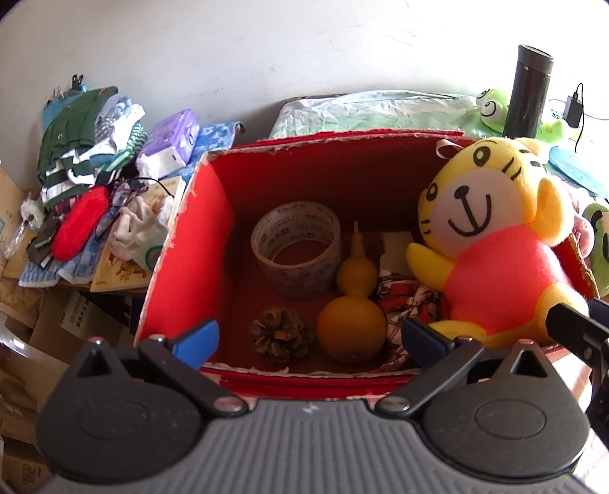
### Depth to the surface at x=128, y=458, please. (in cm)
3.5cm.

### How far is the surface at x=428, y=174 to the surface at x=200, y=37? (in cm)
56.9cm.

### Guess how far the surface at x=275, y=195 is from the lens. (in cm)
27.4cm.

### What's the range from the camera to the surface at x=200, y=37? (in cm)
44.6cm.

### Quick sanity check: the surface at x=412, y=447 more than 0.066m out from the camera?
No.

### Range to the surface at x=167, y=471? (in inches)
1.4in.

